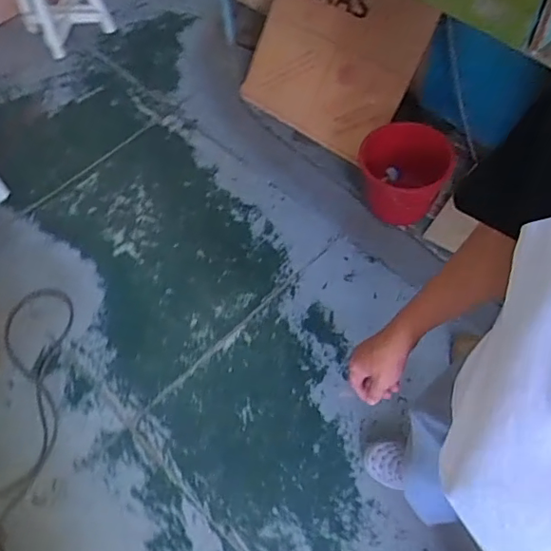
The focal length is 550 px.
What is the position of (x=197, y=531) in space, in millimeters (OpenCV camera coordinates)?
(-202, 659, 1424)

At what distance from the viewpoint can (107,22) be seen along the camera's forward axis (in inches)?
96.74

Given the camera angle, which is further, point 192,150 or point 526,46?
point 192,150

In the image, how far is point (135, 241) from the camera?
1.919m

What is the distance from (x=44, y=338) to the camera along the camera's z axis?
5.657 ft

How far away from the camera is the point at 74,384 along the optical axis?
162.7 cm

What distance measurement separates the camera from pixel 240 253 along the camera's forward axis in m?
1.845

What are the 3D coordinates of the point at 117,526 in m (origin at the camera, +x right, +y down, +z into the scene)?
(-0.407, 0.646, 1.423)

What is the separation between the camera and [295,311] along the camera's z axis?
5.622 feet

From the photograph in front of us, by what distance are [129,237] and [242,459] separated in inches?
33.92

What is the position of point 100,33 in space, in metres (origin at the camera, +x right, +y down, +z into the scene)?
(-0.780, -1.076, 2.464)

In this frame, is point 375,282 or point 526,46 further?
point 375,282

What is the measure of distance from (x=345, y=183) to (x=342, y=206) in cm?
10.7

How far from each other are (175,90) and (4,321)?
114.8 cm

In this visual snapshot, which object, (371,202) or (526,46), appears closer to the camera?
(526,46)

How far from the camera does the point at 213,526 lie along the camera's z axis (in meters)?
1.427

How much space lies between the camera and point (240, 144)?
2.095 metres

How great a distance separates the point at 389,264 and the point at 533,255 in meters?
1.462

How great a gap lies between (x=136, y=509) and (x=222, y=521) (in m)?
0.230

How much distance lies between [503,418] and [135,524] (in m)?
1.304

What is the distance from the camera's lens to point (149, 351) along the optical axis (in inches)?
66.21

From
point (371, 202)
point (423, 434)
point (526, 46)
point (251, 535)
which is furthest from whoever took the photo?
point (371, 202)

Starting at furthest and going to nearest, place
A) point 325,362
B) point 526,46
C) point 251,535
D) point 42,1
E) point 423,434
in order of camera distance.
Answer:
point 42,1 → point 325,362 → point 251,535 → point 526,46 → point 423,434
